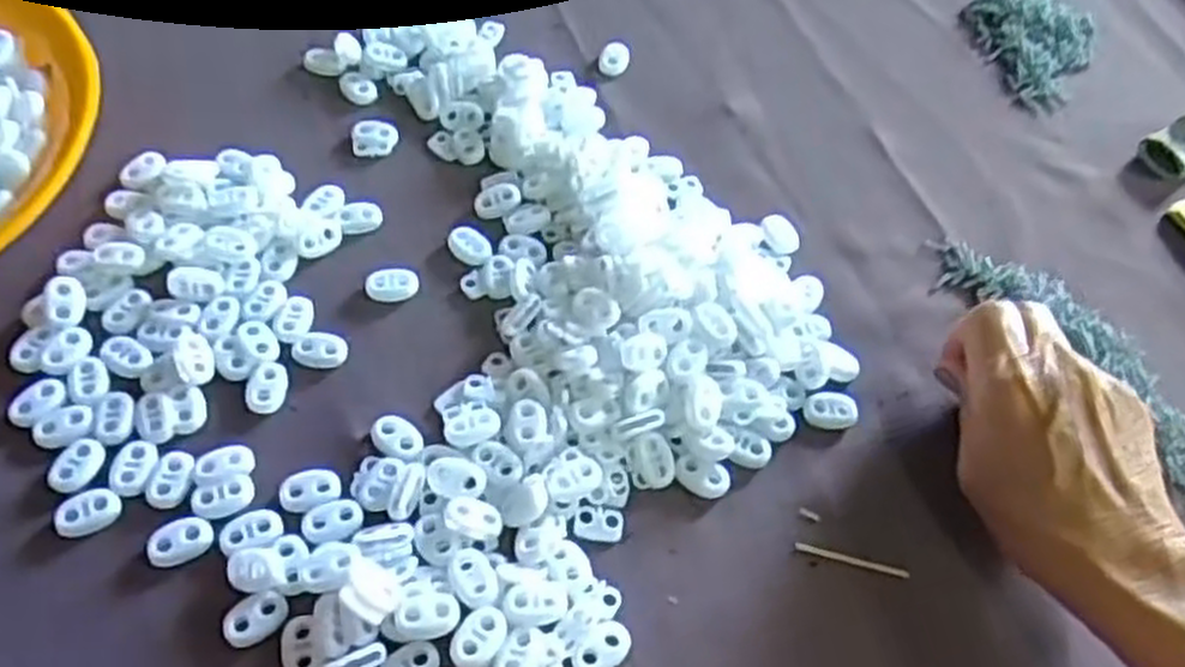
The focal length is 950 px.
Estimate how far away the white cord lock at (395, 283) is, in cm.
42.1
